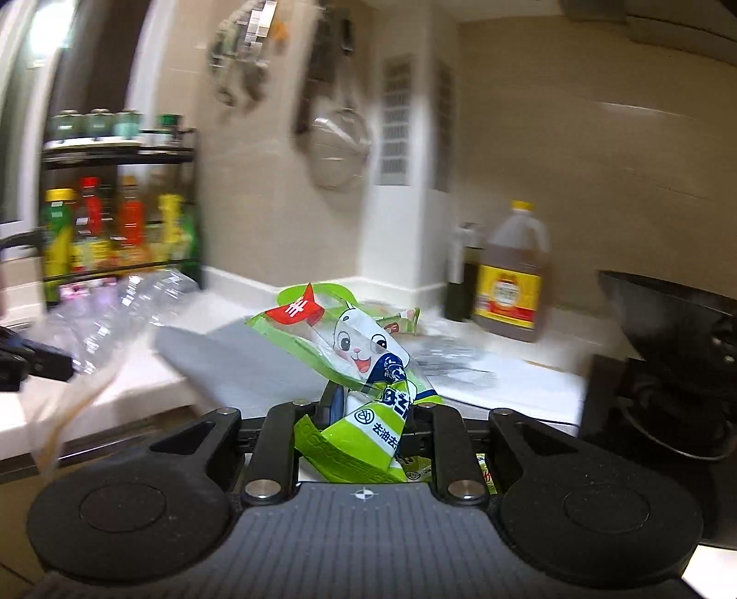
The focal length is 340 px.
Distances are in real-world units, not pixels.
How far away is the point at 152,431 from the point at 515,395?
46.0 centimetres

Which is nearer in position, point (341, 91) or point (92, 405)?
point (92, 405)

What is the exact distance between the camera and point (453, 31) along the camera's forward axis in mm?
637

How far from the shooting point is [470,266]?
67.9 centimetres

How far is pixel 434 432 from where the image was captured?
0.269 feet

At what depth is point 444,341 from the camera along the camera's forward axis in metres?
0.519

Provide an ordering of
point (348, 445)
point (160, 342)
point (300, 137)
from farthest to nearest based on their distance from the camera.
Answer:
point (300, 137) → point (160, 342) → point (348, 445)

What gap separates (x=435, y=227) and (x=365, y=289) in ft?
0.688

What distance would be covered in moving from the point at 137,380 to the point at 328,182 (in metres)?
0.503

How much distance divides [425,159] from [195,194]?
0.605 m

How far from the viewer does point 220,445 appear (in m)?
0.071

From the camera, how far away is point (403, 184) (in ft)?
2.258

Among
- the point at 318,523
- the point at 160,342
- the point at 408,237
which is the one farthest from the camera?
the point at 408,237

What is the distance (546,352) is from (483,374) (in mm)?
229

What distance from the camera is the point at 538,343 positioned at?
0.605 metres

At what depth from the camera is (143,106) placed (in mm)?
719

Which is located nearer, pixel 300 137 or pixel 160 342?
pixel 160 342

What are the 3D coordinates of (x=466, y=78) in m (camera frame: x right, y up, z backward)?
(0.245, 0.560, -0.680)

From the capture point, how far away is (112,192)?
25.55 inches

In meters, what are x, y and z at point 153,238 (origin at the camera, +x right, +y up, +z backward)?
(-0.524, 0.170, -0.717)

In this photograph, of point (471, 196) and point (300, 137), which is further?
point (471, 196)

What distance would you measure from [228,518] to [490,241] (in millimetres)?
668

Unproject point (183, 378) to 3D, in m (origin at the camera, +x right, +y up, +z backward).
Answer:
(-0.232, -0.090, -0.385)
